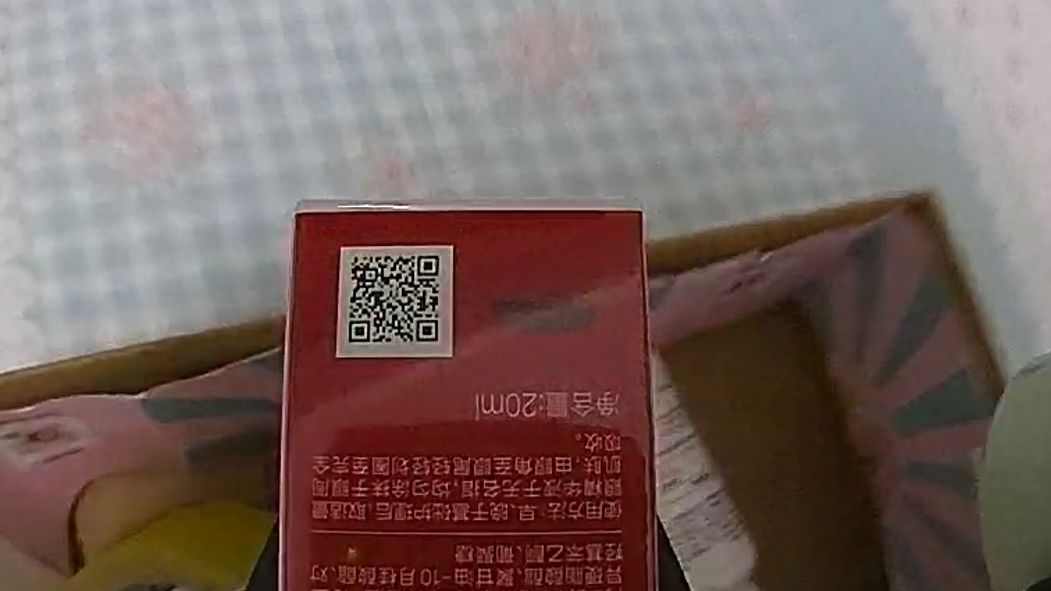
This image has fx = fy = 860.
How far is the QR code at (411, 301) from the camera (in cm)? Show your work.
Real span ≈ 1.3 cm
Edge pixels: (338, 301), (452, 301)
Span in pixels = 452 - 338 = 114 px
Distance from the camera = focal length · real span / span in pixels = 860 · 1.3 / 114 = 9.8 cm
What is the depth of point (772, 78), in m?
0.36
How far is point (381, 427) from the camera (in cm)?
9.5
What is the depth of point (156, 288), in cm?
30.1
